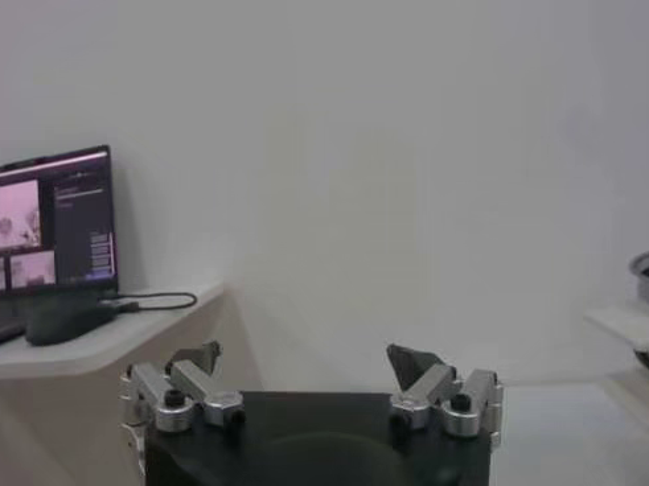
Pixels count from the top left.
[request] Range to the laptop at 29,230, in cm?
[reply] 71.1 cm.
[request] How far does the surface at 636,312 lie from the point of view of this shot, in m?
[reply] 0.339 m.
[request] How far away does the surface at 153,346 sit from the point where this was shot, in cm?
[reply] 73.1 cm.
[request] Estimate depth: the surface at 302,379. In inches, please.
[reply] 27.9 in.
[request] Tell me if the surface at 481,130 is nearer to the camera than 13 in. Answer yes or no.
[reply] No.
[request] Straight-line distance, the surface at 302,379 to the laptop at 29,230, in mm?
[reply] 533 mm.
